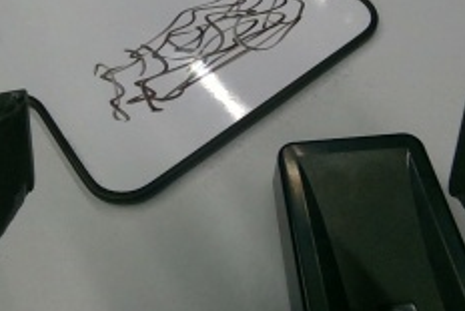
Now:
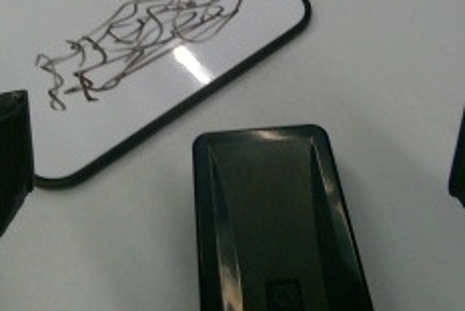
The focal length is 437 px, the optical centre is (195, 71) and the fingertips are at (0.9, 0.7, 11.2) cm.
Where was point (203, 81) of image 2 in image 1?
[271, 90]
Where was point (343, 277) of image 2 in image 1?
[461, 297]
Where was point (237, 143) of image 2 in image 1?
[327, 153]
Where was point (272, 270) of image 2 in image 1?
[381, 288]
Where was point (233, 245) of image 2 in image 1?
[335, 260]
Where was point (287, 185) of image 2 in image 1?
[387, 198]
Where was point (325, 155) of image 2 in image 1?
[424, 166]
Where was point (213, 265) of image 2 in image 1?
[315, 281]
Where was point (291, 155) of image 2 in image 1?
[387, 166]
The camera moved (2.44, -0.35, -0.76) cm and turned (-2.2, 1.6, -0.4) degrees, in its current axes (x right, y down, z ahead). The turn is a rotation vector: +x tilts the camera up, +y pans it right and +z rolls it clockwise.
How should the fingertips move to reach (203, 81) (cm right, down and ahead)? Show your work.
Same point in image 1: (271, 90)
Lens distortion: small
Corrected for the turn = (271, 90) rotated by (2.2, -1.6, 0.4) degrees = (258, 74)
Disparity in x = 258 - 203 = 55 px
Pixels from centre = 258 - 195 = 63 px
Depth = (focal length · move right - pixels from centre · move ahead) / disparity = (437 · 2.44 - 63 · (-0.76)) / 55 = (1066.28 - (-47.88)) / 55 = 1114.16 / 55 = 20.3 cm
Right of the camera = (x - centre x) · depth / focal length = (203 - 195) · 20.3 / 437 = 0.4 cm
Down from the camera = (y - centre y) · depth / focal length = (81 - 71) · 20.3 / 437 = 0.5 cm
Offset = (right, down, depth) - fingertips = (0.4, 0.5, 20.3) - (0.9, 0.7, 11.2) = (-0.5, -0.2, 9.1) cm
Between the fingers? no
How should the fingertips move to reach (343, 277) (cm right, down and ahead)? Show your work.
Same point in image 1: (461, 297)
Lens distortion: small
Corrected for the turn = (461, 297) rotated by (2.2, -1.6, 0.4) degrees = (438, 274)
Disparity in x = 438 - 343 = 95 px
Pixels from centre = 438 - 195 = 243 px
Depth = (focal length · move right - pixels from centre · move ahead) / disparity = (437 · 2.44 - 243 · (-0.76)) / 95 = (1066.28 - (-184.68)) / 95 = 1250.96 / 95 = 13.2 cm
Right of the camera = (x - centre x) · depth / focal length = (343 - 195) · 13.2 / 437 = 4.5 cm
Down from the camera = (y - centre y) · depth / focal length = (277 - 71) · 13.2 / 437 = 6.2 cm
Offset = (right, down, depth) - fingertips = (4.5, 6.2, 13.2) - (0.9, 0.7, 11.2) = (3.6, 5.5, 2.0) cm
Between the fingers? no
